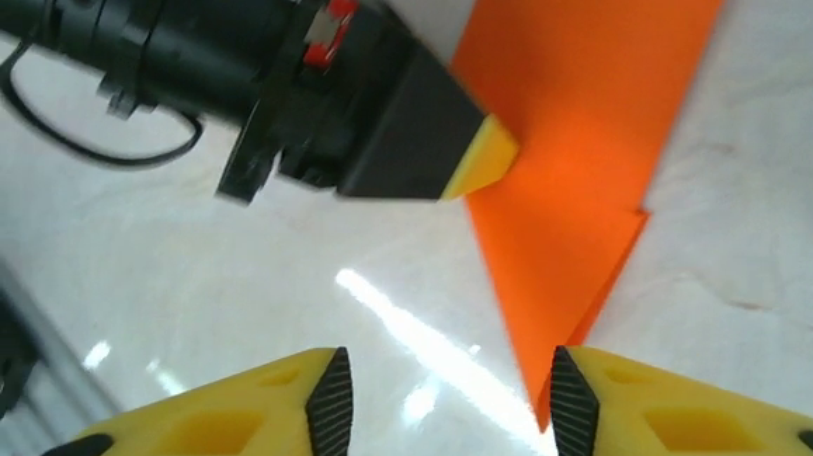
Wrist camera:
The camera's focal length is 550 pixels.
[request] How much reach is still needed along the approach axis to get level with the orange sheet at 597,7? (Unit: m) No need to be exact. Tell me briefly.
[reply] 0.15 metres in the pointing direction.
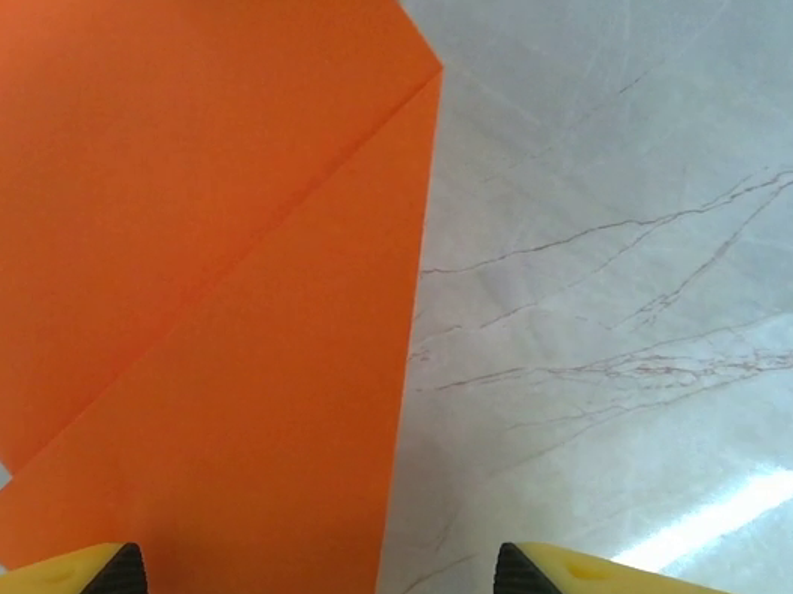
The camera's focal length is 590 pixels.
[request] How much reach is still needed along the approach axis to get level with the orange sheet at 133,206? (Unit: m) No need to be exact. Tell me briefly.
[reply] 0.06 metres in the pointing direction.
